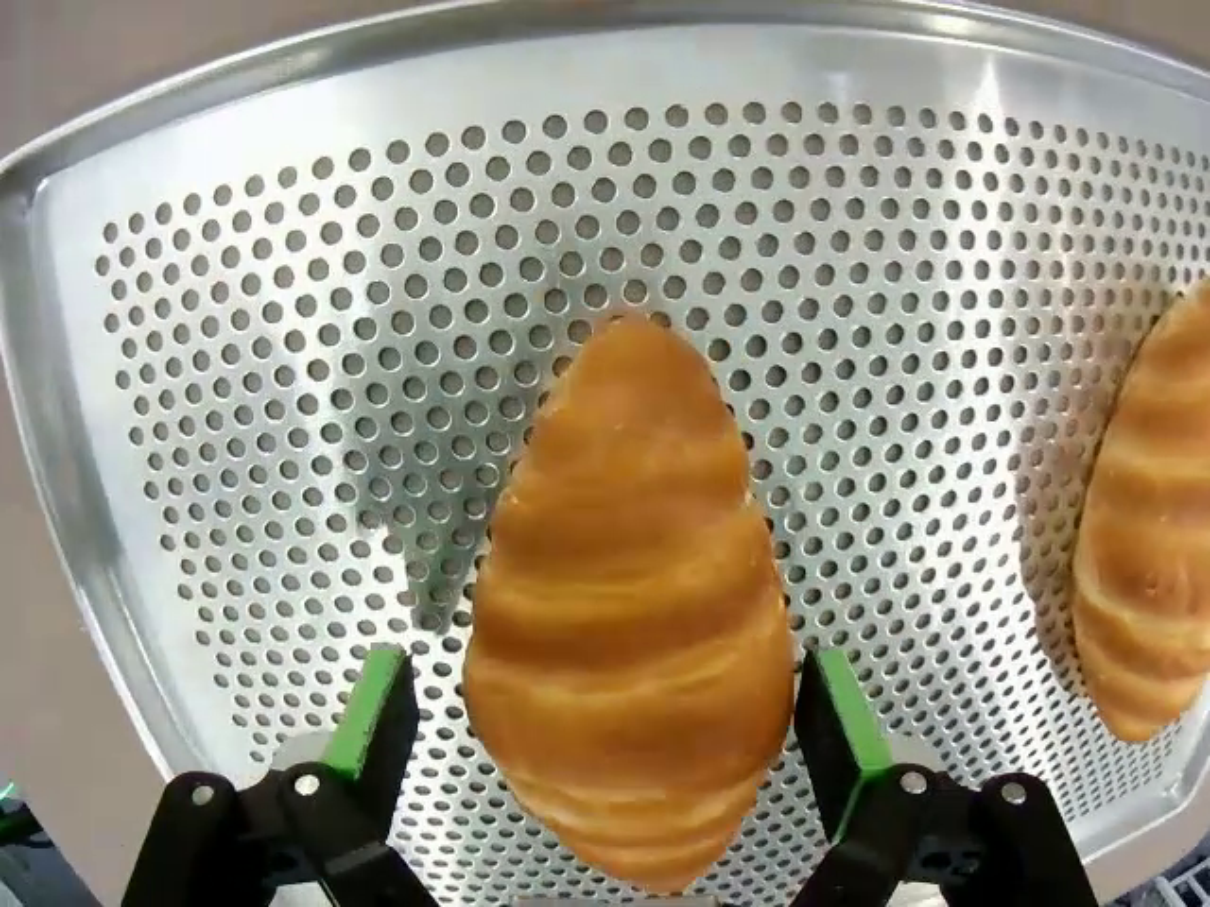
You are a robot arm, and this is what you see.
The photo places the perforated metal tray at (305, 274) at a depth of 13 cm.
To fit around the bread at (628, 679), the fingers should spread 6 cm.
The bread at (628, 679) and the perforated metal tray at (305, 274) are 10 cm apart.
